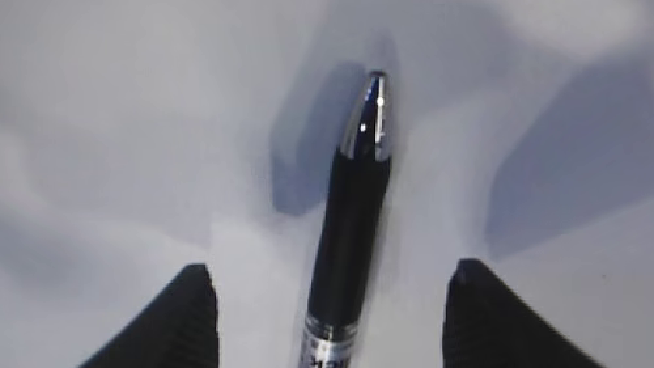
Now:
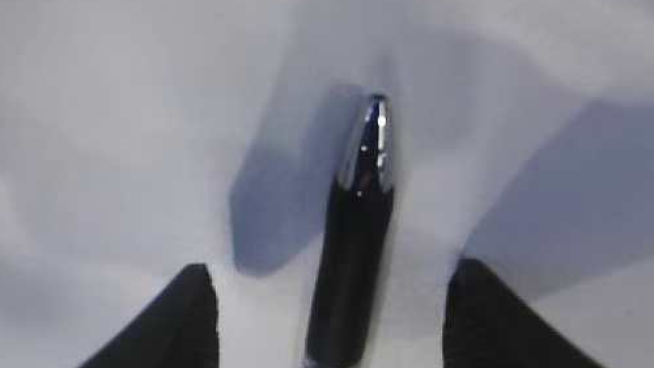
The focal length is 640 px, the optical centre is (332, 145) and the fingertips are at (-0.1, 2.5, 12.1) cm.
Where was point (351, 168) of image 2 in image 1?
[351, 142]
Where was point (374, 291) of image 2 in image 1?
[372, 254]
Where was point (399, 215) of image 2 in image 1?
[396, 186]
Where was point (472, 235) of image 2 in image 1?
[474, 197]
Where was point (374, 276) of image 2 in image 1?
[371, 241]
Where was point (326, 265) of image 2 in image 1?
[327, 230]
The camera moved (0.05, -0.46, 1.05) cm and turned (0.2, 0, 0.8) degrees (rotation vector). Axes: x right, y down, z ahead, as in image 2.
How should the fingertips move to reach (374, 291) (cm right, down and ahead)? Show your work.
Same point in image 1: (372, 254)
Lens distortion: small
With the camera's turn undone = (372, 254) rotated by (-0.2, 0, -0.8) degrees = (374, 256)
Shift in y = 256 - 291 = -35 px
Pixels from centre = 256 - 145 = 111 px
Depth = (focal length * move down - pixels from centre * move ahead) / shift = (640 * (-0.46) - 111 * 1.05) / (-35) = (-294.4 - 116.55) / (-35) = -410.95 / (-35) = 11.7 cm
Right of the camera = (x - centre x) * depth / focal length = (374 - 332) * 11.7 / 640 = 0.8 cm
Down from the camera = (y - centre y) * depth / focal length = (291 - 145) * 11.7 / 640 = 2.7 cm
Offset = (right, down, depth) - fingertips = (0.8, 2.7, 11.7) - (-0.1, 2.5, 12.1) = (0.9, 0.2, -0.4) cm
If I closed now, would that point be between the fingertips? yes
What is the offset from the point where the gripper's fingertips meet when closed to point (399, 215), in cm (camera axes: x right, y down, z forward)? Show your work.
Same point in image 1: (396, 186)
Lens distortion: small
With the camera's turn undone = (396, 186) rotated by (-0.2, 0, -0.8) degrees = (397, 187)
Shift in y = 187 - 215 = -28 px
Pixels from centre = 187 - 145 = 42 px
Depth = (focal length * move down - pixels from centre * move ahead) / shift = (640 * (-0.46) - 42 * 1.05) / (-28) = (-294.4 - 44.1) / (-28) = -338.5 / (-28) = 12.1 cm
Right of the camera = (x - centre x) * depth / focal length = (399 - 332) * 12.1 / 640 = 1.3 cm
Down from the camera = (y - centre y) * depth / focal length = (215 - 145) * 12.1 / 640 = 1.3 cm
Offset = (right, down, depth) - fingertips = (1.3, 1.3, 12.1) - (-0.1, 2.5, 12.1) = (1.4, -1.2, 0.0) cm
If I closed now, would that point be between the fingertips? maybe
